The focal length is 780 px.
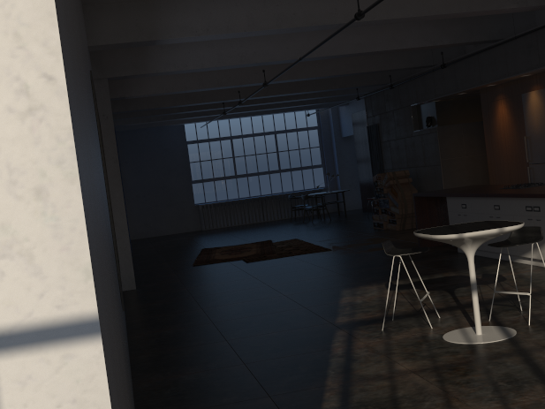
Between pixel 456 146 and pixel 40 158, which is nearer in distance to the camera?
pixel 40 158

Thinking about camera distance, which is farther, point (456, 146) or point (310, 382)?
point (456, 146)

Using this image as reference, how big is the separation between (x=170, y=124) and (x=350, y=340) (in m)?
17.9

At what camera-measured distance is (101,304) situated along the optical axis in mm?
1536

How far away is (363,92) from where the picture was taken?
70.1 ft

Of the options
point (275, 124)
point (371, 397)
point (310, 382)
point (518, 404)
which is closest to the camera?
point (518, 404)

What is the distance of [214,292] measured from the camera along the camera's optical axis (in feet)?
37.2

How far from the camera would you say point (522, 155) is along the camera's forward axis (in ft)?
46.2

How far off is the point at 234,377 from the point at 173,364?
95 cm

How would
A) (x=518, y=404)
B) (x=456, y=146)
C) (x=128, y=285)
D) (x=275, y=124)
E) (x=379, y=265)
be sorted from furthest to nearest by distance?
(x=275, y=124) > (x=456, y=146) > (x=128, y=285) > (x=379, y=265) > (x=518, y=404)

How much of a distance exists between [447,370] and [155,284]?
7.98m

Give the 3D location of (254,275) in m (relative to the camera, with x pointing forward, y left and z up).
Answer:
(12.73, 0.29, -1.15)

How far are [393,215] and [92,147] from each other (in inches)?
585

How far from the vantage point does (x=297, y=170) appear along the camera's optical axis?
2685cm

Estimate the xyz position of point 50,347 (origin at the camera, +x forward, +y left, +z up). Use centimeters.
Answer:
(131, 37, -24)

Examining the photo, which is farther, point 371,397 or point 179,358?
point 179,358

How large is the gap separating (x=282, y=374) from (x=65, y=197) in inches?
204

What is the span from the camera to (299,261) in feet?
45.2

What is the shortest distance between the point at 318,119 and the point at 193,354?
2015cm

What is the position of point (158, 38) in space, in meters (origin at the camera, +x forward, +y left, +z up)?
(9.93, 1.44, 2.10)

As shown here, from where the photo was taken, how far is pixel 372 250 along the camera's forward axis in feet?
46.3

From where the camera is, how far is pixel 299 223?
76.3 feet

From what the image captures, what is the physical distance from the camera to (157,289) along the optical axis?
1250 centimetres
